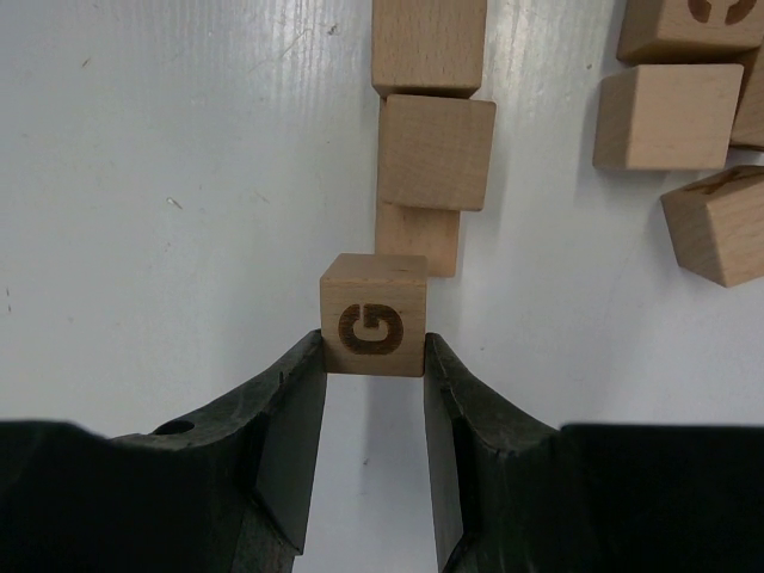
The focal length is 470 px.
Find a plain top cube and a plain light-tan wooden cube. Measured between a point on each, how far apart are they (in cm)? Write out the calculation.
Plain top cube: at (427, 42), depth ≈ 12.2 cm
Plain light-tan wooden cube: at (666, 116), depth ≈ 13.7 cm
Offset across the image ≈ 7.3 cm
Depth offset = 13.7 − 12.2 = 1.5 cm
Straight-line distance = √(offset across the image² + depth offset²) = √(7.3² + 1.5²) = 7.5 cm
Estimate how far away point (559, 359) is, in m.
0.192
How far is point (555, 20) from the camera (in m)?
0.158
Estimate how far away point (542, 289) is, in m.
0.184
